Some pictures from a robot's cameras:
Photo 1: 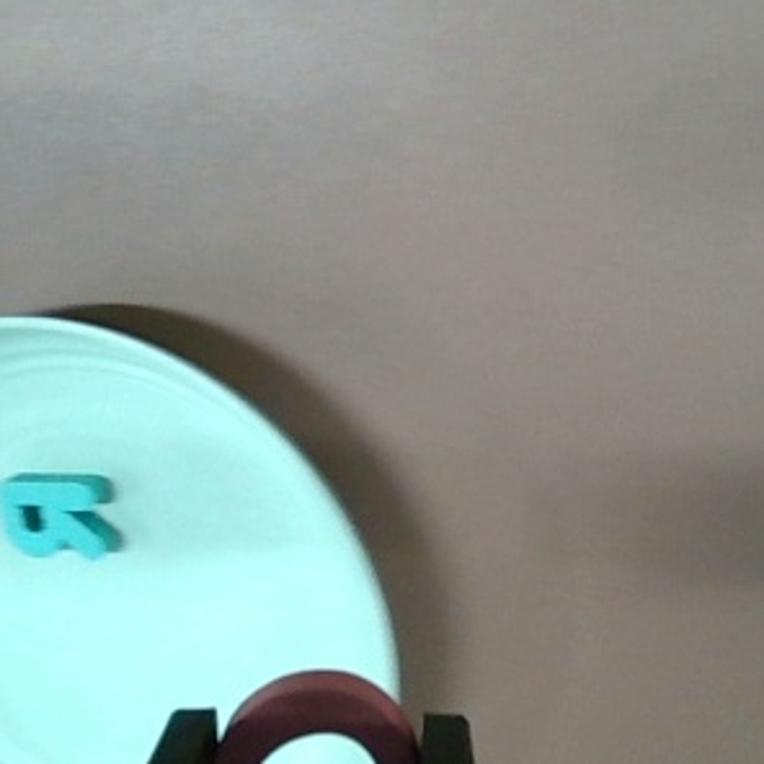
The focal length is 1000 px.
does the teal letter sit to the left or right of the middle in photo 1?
Left.
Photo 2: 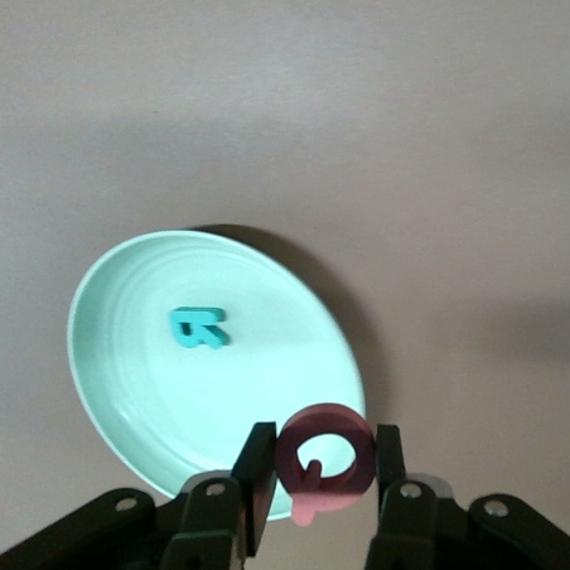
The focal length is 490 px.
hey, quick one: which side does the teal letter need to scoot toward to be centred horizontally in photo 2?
Right.
